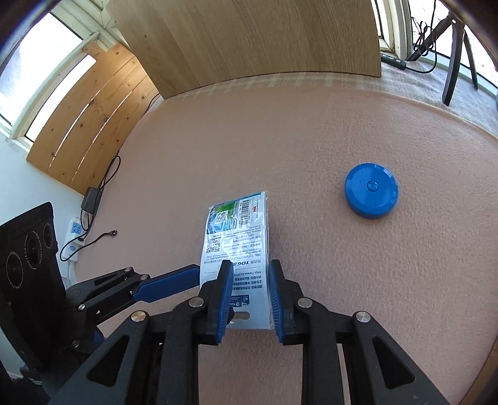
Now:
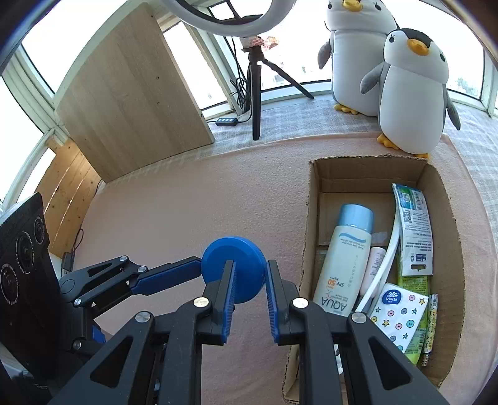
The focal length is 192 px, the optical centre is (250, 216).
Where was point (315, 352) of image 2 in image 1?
on the gripper
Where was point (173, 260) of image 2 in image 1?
[354, 270]
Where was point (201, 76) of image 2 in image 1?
out of view
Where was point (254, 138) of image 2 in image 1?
[445, 102]
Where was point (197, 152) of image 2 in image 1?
[357, 80]
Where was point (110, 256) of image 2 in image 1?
[166, 212]
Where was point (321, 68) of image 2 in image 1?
out of view
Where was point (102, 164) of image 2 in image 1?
[166, 72]
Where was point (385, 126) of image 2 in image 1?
out of view
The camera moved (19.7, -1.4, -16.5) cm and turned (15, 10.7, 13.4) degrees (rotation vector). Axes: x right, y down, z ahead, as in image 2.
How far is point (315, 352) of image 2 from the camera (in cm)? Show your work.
In image 1: it moves with the camera, so can't triangulate
Estimated depth ≈ 5.0 cm
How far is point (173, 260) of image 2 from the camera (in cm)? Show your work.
In image 1: (354, 270)
Lens distortion: too large to triangulate
Estimated depth ≈ 29.7 cm
